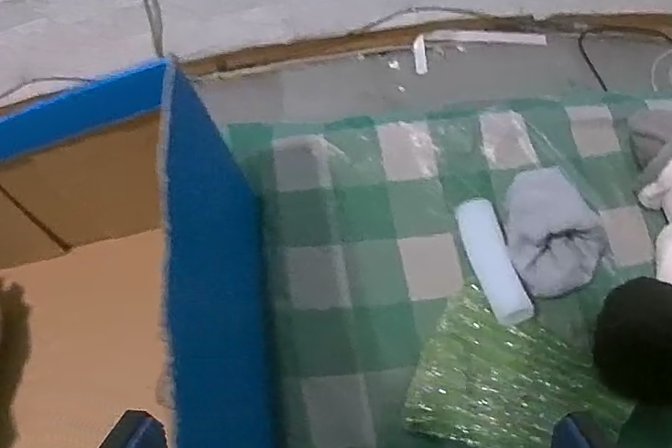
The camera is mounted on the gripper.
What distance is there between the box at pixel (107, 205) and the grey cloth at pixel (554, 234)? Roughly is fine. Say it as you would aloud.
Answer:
Nine inches.
